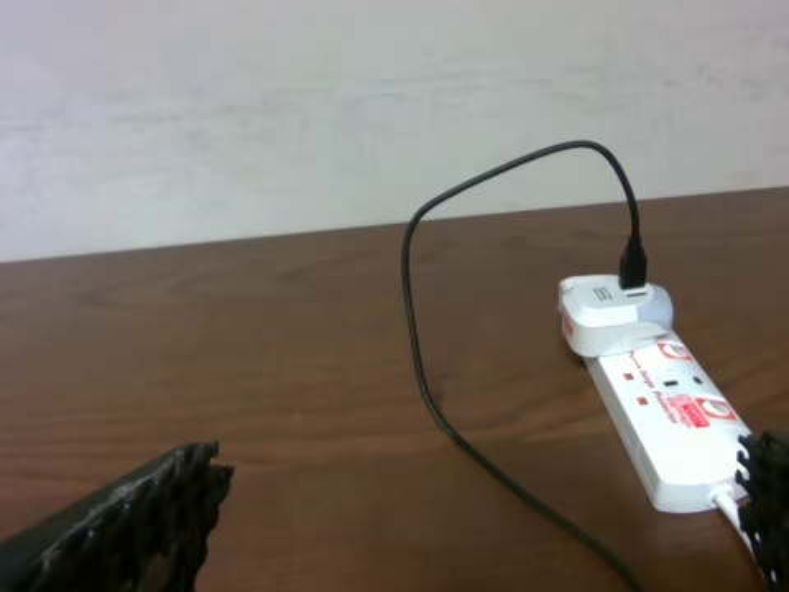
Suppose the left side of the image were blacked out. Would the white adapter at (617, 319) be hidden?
no

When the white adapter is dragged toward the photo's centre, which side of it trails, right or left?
right

